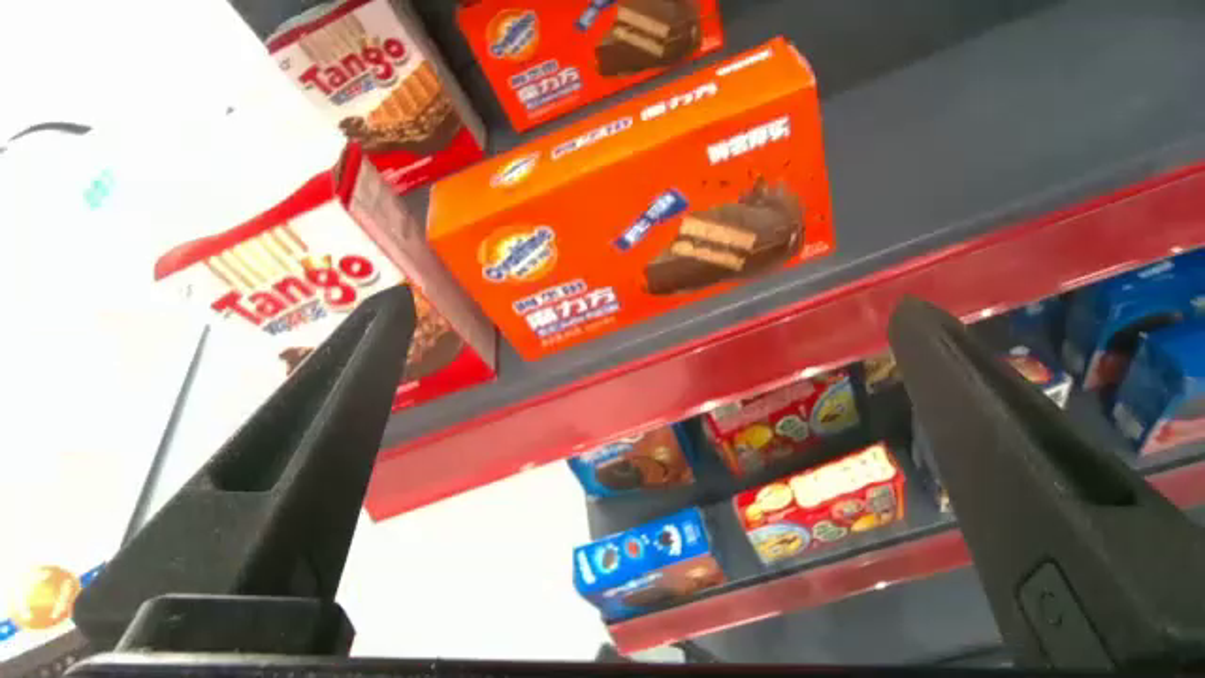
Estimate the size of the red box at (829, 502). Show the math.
Actual size ≈ 15.7 cm
Edges: (746, 533), (902, 476)
Size in the image = sqrt((902 - 746)^2 + (533 - 476)^2) = 166 px
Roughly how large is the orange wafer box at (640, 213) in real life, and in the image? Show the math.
Actual size ≈ 18.5 cm
Edges: (465, 287), (819, 138)
Size in the image = sqrt((819 - 465)^2 + (287 - 138)^2) = 384 px
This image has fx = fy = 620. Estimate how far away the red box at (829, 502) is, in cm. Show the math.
Distance = focal length * actual size / size in the image = 620 * 15.7 / 166 = 58.6 cm
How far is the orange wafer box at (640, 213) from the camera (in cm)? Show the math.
Distance = focal length * actual size / size in the image = 620 * 18.5 / 384 = 29.9 cm
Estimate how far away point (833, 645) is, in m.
0.919
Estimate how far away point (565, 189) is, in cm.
28.0
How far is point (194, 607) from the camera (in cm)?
6.3
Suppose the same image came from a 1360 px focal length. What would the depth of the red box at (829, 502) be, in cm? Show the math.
Distance = focal length * actual size / size in the image = 1360 * 15.7 / 166 = 128.6 cm
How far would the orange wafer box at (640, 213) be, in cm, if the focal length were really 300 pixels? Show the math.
Distance = focal length * actual size / size in the image = 300 * 18.5 / 384 = 14.5 cm
